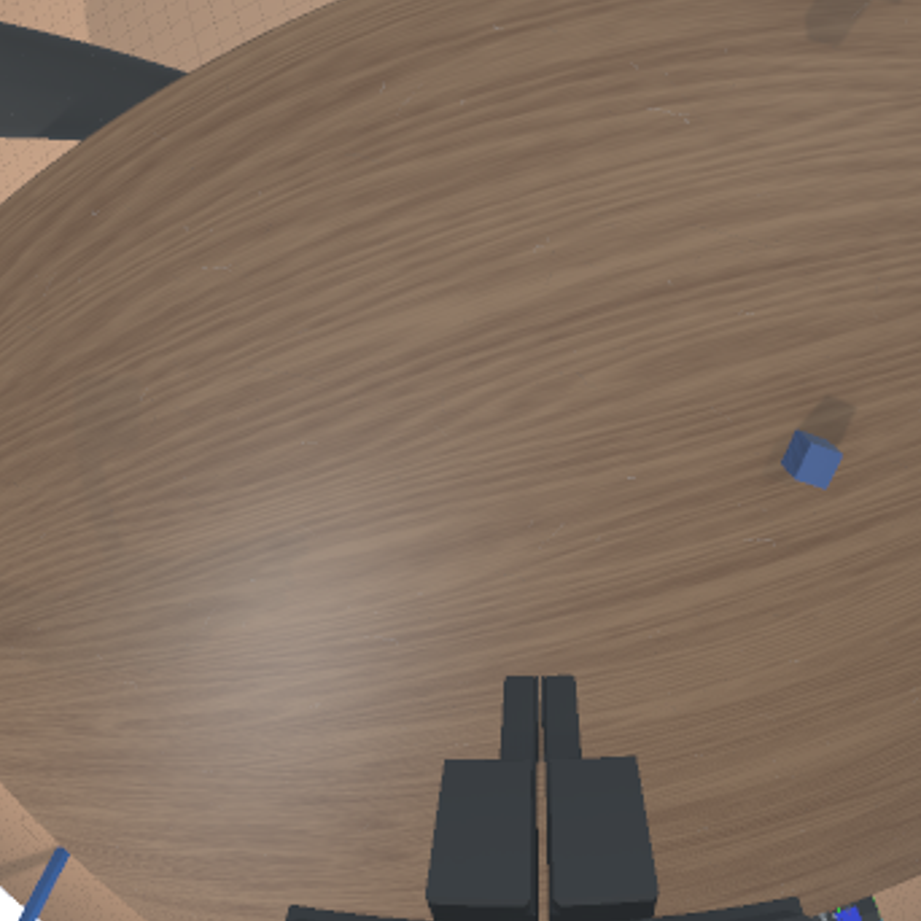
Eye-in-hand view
How far must I push the gripper forward so the fingertips line up with the block? Tell me briefly.

Still 19.5 cm.

Tell me the gap between the fingertips and the spot at column 749, row 184. Tell me briefly.

It measures 28.2 cm.

Work out how much the end effector should move sideways and vertically to point at the spot at column 776, row 71. Tell me briefly.

13.1 cm right and 21.0 cm up, then it's aligned.

